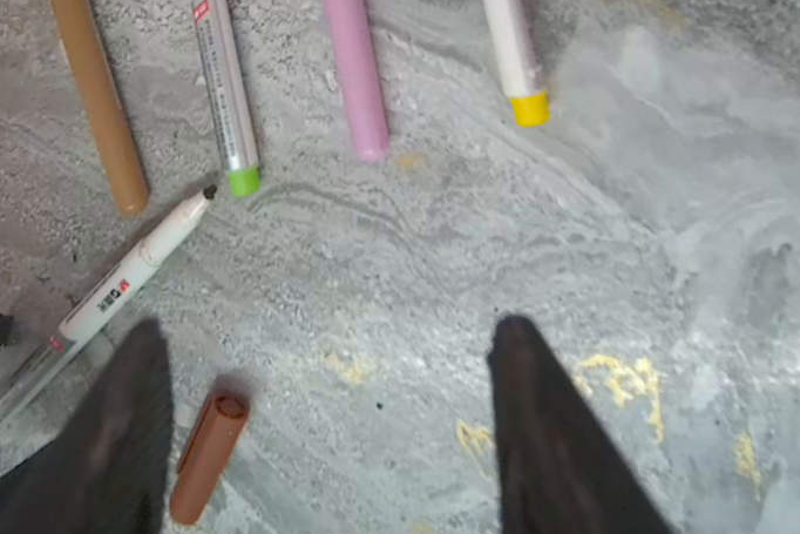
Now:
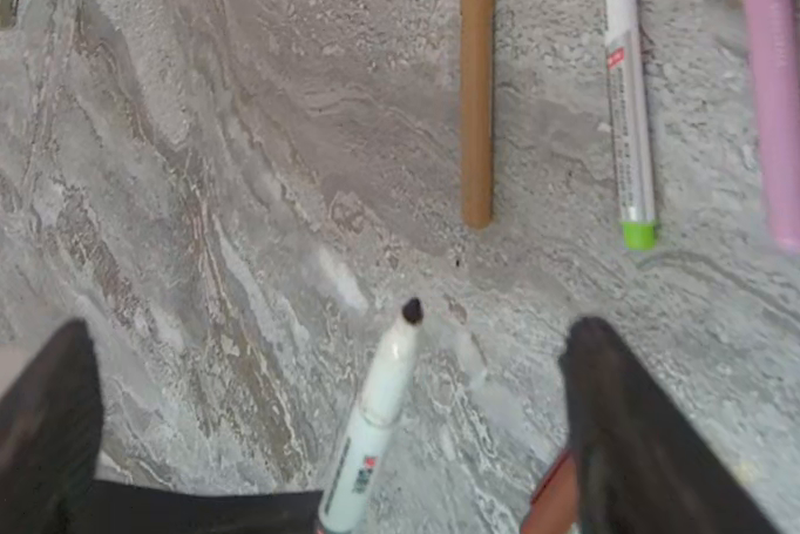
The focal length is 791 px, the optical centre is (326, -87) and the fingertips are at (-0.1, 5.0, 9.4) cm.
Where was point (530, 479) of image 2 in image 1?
[176, 449]
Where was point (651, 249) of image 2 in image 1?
[258, 190]
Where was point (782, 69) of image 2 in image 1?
out of view
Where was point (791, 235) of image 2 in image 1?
[371, 145]
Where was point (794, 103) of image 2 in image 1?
[362, 22]
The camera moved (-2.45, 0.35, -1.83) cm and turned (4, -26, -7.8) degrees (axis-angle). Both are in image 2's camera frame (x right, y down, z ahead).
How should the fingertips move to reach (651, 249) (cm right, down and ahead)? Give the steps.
In image 1: (258, 190)
Lens distortion: small
Without the rotation = (258, 190) rotated by (-4, 26, 7.8) degrees = (587, 285)
Parallax in x = 587 - 651 = -64 px
Pixels from centre = 587 - 326 = 261 px
Depth = (focal length * move right - pixels from centre * move ahead) / parallax = (791 * (-2.45) - 261 * (-1.83)) / (-64) = (-1937.95 - (-477.63)) / (-64) = -1460.32 / (-64) = 22.8 cm
Right of the camera ≈ 9.4 cm
Down from the camera ≈ 9.1 cm
Offset = (right, down, depth) - fingertips = (9.4, 9.1, 22.8) - (-0.1, 5.0, 9.4) = (9.5, 4.1, 13.4) cm
Between the fingers? no
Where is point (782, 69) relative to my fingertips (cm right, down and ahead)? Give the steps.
In image 1: out of view, so can't triangulate
Estimated depth ≈ 20.7 cm
Right of the camera ≈ 11.9 cm
Down from the camera ≈ 3.8 cm
Offset = (right, down, depth) - fingertips = (11.9, 3.8, 20.7) - (-0.1, 5.0, 9.4) = (12.0, -1.2, 11.3) cm
Between the fingers? no
